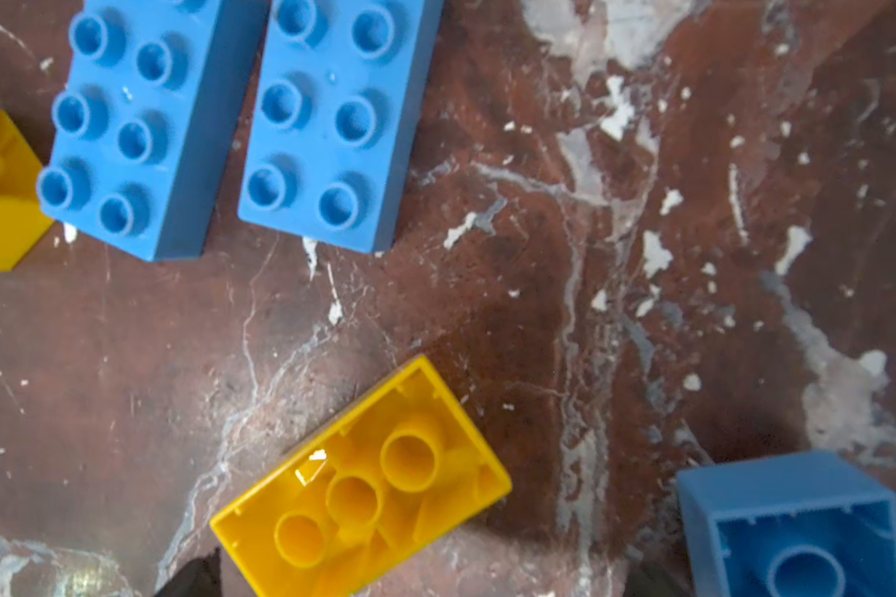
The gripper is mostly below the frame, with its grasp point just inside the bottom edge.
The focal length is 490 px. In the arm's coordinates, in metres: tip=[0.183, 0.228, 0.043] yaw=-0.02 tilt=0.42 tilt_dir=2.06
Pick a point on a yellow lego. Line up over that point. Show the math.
Yellow lego: at (397, 469)
Where the gripper would land: (422, 543)
Gap right in the image ~ -0.006 m
Gap up in the image ~ 0.014 m
Image right, in the arm's axes = (cos(yaw), sin(yaw)) = (cos(-0.02), sin(-0.02)) = (1.000, -0.020)
Image up, in the arm's axes = (-sin(yaw), cos(yaw)) = (0.020, 1.000)
Move = gap right * image right + gap up * image up = -0.006 * (1.000, -0.020) + 0.014 * (0.020, 1.000) = (-0.006, 0.014) m
Goal = tip + move = (0.183, 0.228) + (-0.006, 0.014) = (0.177, 0.242) m
Length of the move = sqrt((-0.006)**2 + 0.014**2) = 0.015 m
Lined up before moving (within 0.02 m)? 0.015 < 0.02, so yes
